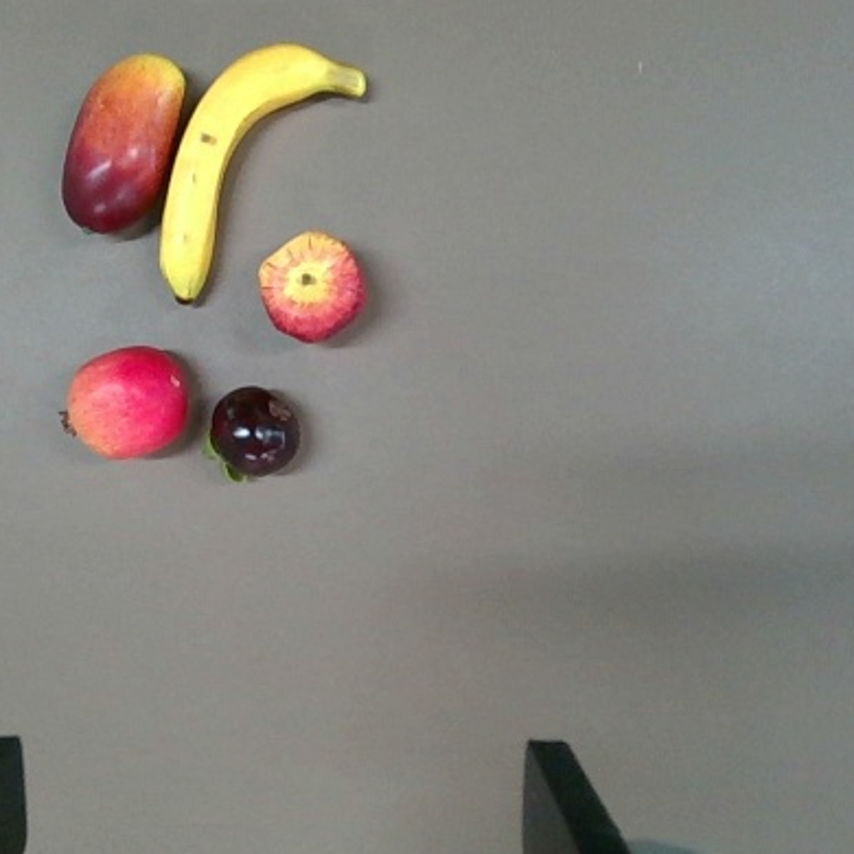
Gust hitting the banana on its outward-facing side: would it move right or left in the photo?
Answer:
right
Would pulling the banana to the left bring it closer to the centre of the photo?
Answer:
no
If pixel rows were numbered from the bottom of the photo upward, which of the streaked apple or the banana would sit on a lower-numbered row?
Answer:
the streaked apple
